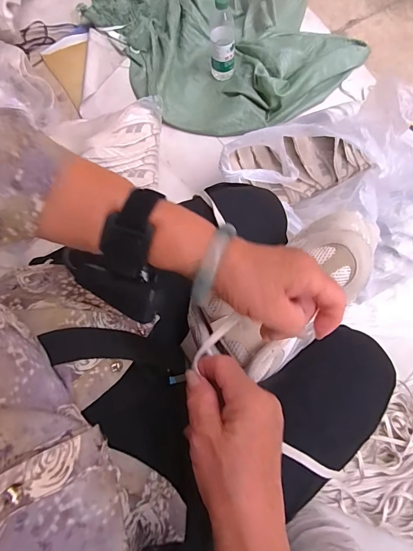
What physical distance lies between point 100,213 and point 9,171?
63 millimetres

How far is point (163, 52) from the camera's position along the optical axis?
0.94 meters

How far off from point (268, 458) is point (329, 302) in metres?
0.12

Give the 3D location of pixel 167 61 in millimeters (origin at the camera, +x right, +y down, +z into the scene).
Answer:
(-104, -579, 914)

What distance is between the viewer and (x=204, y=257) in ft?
0.83

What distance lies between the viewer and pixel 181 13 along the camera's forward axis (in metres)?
0.96

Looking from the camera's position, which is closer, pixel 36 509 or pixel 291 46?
pixel 36 509

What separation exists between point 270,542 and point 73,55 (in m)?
1.20

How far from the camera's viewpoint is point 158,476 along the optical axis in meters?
0.30

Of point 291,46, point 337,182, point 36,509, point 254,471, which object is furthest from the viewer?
point 291,46

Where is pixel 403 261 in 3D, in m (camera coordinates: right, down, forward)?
(0.358, -0.030, 0.649)

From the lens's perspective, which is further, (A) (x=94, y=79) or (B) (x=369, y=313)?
(A) (x=94, y=79)

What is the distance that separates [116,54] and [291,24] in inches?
20.97

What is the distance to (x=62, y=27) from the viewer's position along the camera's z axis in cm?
101.1

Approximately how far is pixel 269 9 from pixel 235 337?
0.99 m

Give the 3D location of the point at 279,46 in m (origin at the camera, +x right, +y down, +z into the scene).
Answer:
(0.197, -0.619, 0.901)

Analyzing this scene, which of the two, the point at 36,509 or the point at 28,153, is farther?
the point at 28,153

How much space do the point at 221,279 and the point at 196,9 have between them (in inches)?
39.42

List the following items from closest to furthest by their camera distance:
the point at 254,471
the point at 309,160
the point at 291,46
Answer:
the point at 254,471, the point at 309,160, the point at 291,46

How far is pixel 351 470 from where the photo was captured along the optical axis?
709mm

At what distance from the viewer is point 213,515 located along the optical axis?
0.23 m

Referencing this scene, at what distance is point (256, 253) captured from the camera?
0.868ft

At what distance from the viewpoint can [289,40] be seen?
93.5 cm
